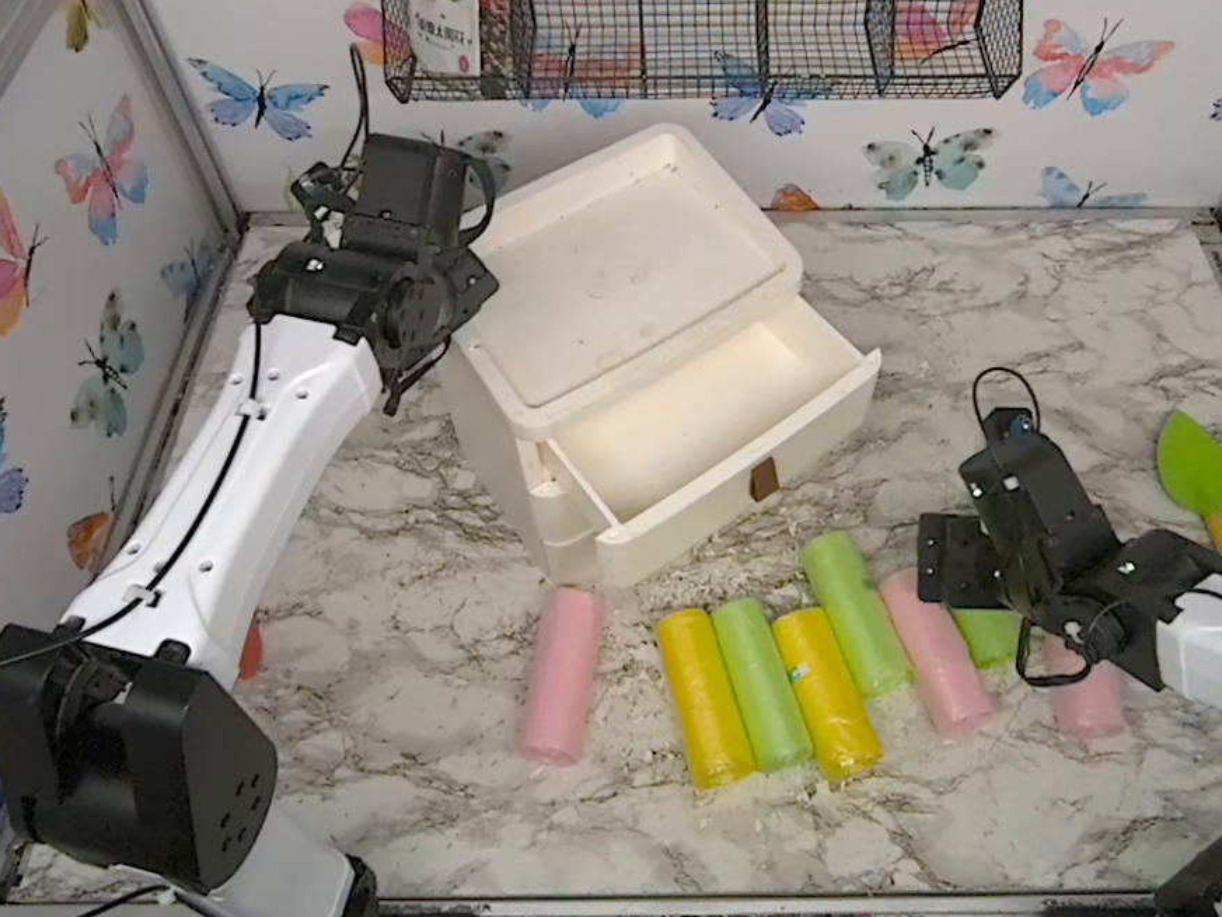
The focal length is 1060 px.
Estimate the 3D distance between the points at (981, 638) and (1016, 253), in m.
0.491
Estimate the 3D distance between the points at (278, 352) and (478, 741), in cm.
46.6
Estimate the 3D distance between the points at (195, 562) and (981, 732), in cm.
65.3
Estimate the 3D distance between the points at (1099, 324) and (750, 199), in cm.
47.7
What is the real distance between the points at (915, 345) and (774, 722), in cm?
44.4
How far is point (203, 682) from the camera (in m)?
0.418
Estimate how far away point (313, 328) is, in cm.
53.6
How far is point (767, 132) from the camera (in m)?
1.188
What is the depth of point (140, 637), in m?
0.433
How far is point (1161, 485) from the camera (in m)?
1.010
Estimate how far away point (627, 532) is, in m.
0.729
